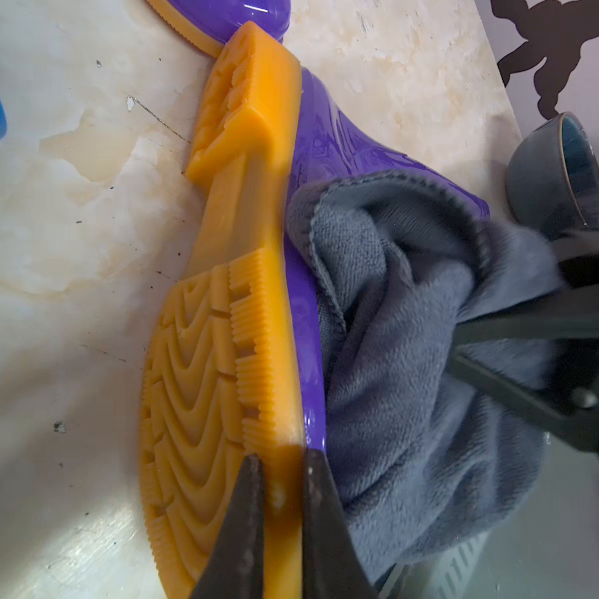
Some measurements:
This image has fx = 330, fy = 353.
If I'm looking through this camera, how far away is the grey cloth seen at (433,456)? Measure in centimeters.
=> 12.8 cm
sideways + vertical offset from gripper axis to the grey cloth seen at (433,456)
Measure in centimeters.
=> 6.1 cm to the right and 2.4 cm down
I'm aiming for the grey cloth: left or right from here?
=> Right
